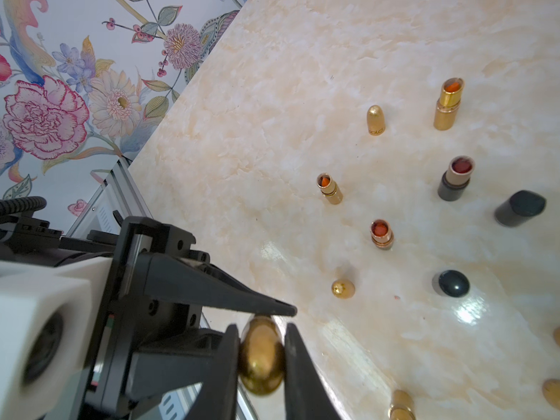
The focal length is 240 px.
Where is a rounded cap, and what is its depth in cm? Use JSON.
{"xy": [453, 283], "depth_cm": 18.8}
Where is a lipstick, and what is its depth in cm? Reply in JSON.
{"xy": [460, 168], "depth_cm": 19.7}
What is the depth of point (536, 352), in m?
0.189
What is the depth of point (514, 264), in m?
0.209
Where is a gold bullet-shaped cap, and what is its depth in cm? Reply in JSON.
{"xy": [375, 115], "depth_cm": 27.3}
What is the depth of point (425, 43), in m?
0.301
